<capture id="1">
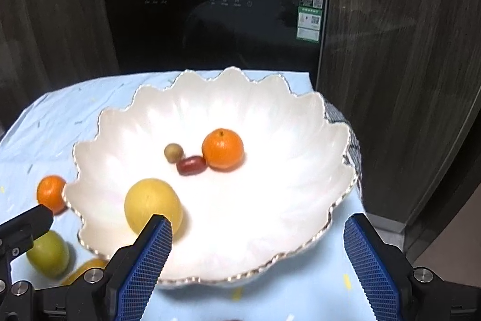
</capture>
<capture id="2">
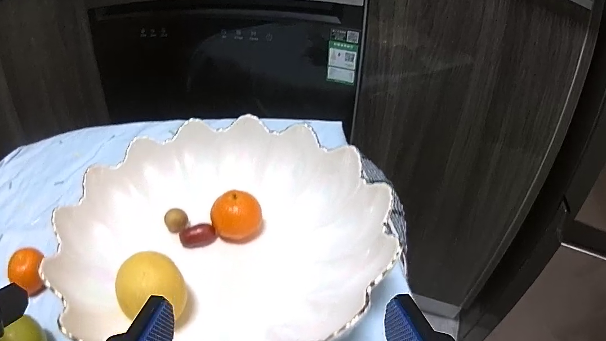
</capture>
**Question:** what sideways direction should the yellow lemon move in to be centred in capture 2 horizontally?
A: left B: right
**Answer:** B

